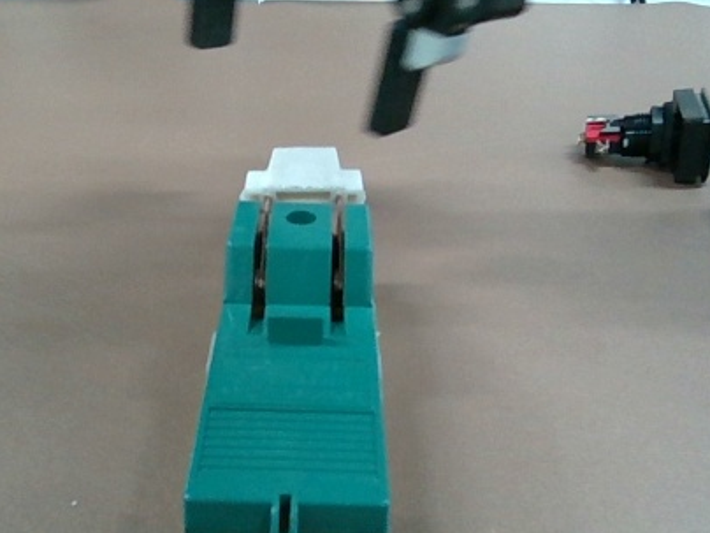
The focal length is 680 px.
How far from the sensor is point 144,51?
519mm

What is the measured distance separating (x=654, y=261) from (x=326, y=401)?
185mm

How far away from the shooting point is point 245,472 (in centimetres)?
14.1

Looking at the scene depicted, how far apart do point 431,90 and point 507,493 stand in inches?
13.39

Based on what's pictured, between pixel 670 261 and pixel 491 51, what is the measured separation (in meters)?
0.315

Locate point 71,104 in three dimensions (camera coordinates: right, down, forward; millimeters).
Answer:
(-174, -99, 416)

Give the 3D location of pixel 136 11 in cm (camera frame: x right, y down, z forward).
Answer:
(-20.0, -23.1, 62.9)

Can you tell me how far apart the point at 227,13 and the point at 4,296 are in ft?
0.475

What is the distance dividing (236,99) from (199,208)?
0.489ft

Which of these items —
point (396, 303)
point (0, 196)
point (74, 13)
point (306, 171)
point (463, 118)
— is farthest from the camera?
point (74, 13)

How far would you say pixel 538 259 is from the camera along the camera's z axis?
284 millimetres

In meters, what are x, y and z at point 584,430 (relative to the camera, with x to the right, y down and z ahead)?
(0.067, 0.048, 0.200)

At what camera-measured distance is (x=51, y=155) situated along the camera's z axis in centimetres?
35.0

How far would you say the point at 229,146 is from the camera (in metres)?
0.371

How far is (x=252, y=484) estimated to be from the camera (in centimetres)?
13.9

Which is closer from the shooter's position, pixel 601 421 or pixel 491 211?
pixel 601 421

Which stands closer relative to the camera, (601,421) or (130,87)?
(601,421)

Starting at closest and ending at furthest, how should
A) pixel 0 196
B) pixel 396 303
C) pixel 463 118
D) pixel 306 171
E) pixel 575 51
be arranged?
pixel 306 171, pixel 396 303, pixel 0 196, pixel 463 118, pixel 575 51

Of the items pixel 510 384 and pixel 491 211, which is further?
pixel 491 211

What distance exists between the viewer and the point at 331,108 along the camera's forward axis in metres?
0.430

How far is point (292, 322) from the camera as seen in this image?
0.584 ft

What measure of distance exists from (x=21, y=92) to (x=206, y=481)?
1.239ft

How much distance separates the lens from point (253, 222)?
0.199 meters
